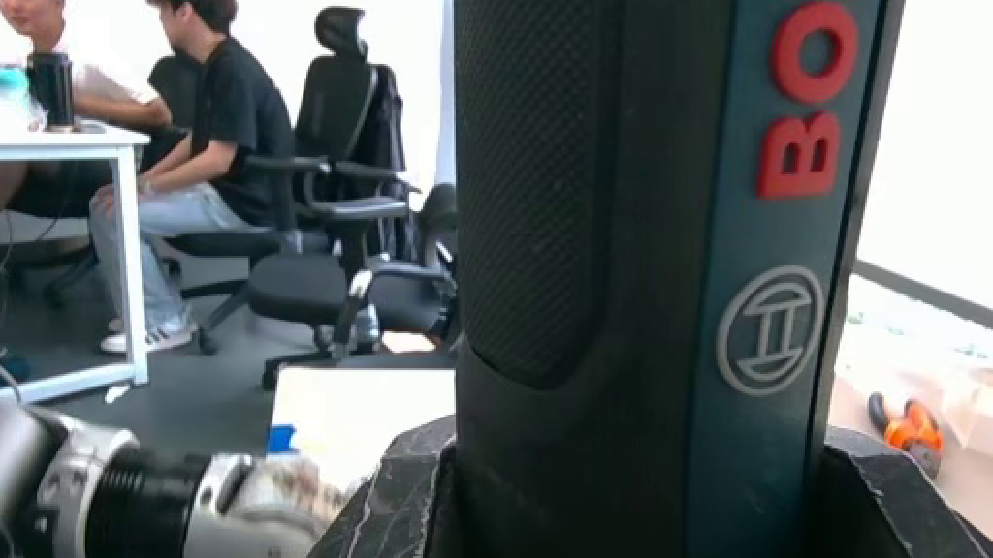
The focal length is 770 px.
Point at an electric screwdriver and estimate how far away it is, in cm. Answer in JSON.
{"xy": [675, 57], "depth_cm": 5.4}
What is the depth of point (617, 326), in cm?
6.0
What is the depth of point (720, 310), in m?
0.060
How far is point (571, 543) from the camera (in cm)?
6.9
